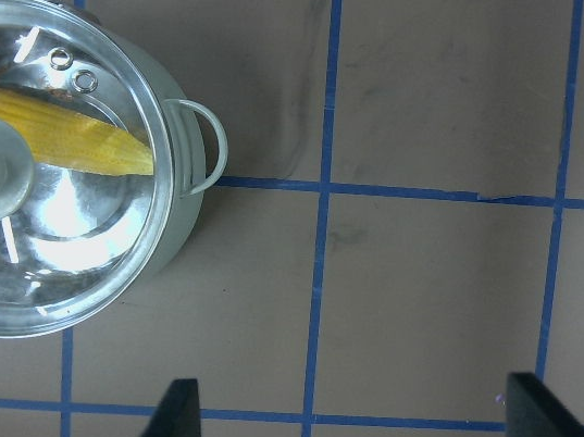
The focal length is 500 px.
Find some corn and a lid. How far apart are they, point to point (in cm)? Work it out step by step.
Corn: at (63, 137), depth ≈ 39.2 cm
Lid: at (65, 200), depth ≈ 42.2 cm
Difference across the image ≈ 5.1 cm
Depth difference = 42.2 - 39.2 = 3.0 cm
Total distance = sqrt(difference across the image^2 + depth difference^2) = sqrt(5.1^2 + 3.0^2) = 5.9 cm
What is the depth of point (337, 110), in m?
0.492
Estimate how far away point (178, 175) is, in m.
0.367
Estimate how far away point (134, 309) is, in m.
0.501
